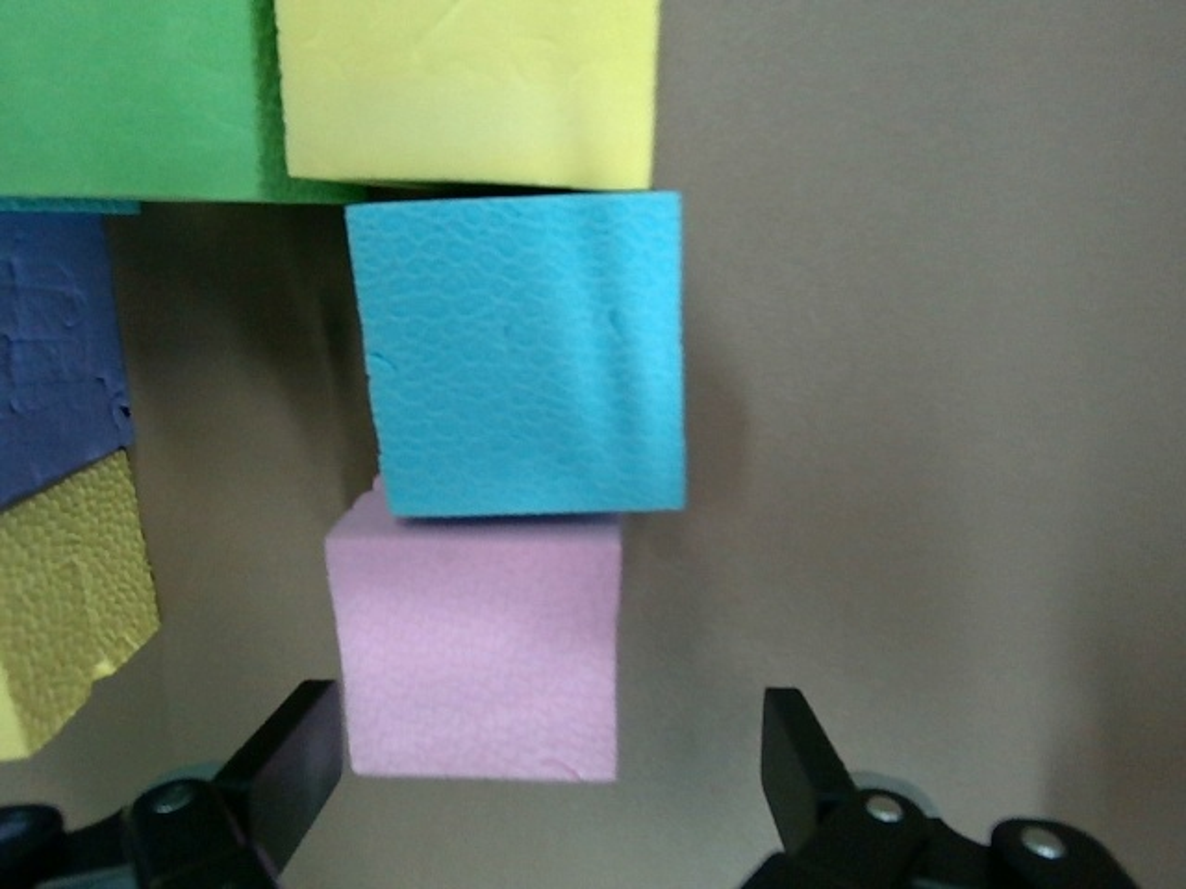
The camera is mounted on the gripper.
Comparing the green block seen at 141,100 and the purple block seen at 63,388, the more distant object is the purple block.
